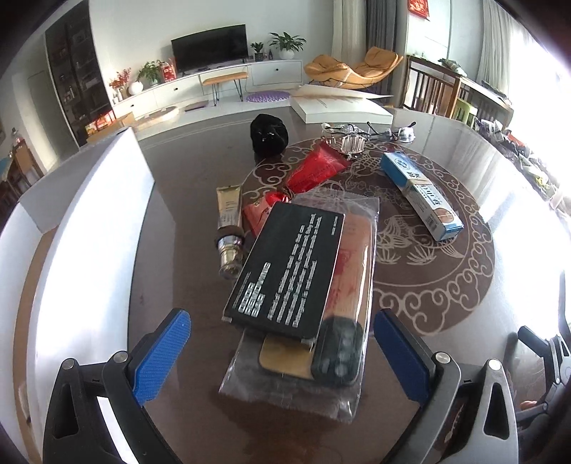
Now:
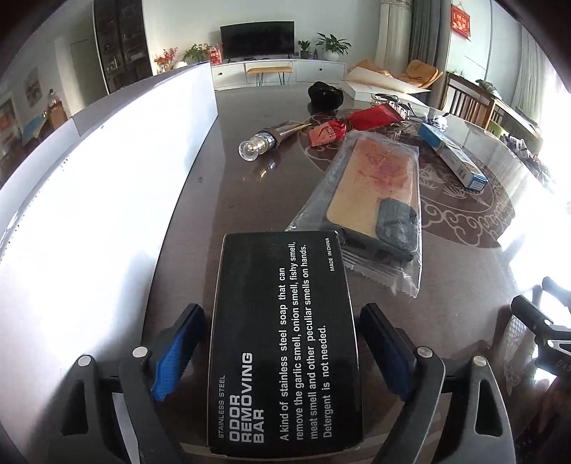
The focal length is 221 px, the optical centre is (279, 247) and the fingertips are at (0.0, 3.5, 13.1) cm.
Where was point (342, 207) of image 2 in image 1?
[274, 353]
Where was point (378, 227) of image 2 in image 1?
[314, 366]
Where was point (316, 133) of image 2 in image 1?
[257, 217]
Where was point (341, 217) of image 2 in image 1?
[274, 362]
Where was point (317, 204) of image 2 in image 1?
[248, 351]
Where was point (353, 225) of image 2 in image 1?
[287, 368]
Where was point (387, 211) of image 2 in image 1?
[326, 343]
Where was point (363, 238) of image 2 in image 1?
[298, 380]
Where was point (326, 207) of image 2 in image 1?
[257, 352]
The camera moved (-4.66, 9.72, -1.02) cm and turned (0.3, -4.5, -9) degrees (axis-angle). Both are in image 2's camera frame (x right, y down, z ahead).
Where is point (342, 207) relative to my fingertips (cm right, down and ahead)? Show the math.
Match in image 1: (274, 353)
Lens distortion: small
With the camera's turn undone = (274, 353) rotated by (-0.3, 4.5, 9) degrees = (275, 354)
Disparity in y = 354 − 207 = 147 px
Pixels from centre = 354 − 247 = 107 px
Depth = (focal length × move down − pixels from centre × move ahead) ÷ disparity = (221 × 9.72 − 107 × (-1.02)) ÷ 147 = (2148.12 − (-109.14)) ÷ 147 = 2257.26 ÷ 147 = 15.4 cm
Right of the camera ≈ 4.5 cm
Down from the camera ≈ -2.9 cm
From the fingertips = (right, down, depth) − fingertips = (4.5, -2.9, 15.4) − (0.0, 3.5, 13.1) = (4.5, -6.4, 2.3) cm
Between the fingers? no
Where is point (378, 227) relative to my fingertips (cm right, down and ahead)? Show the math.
Match in image 1: (314, 366)
Lens distortion: too large to triangulate
Depth by eye ≈ 14.1 cm
Right of the camera ≈ 6.8 cm
Down from the camera ≈ -1.4 cm
From the fingertips = (right, down, depth) − fingertips = (6.8, -1.4, 14.1) − (0.0, 3.5, 13.1) = (6.8, -4.9, 1.0) cm
Between the fingers? no
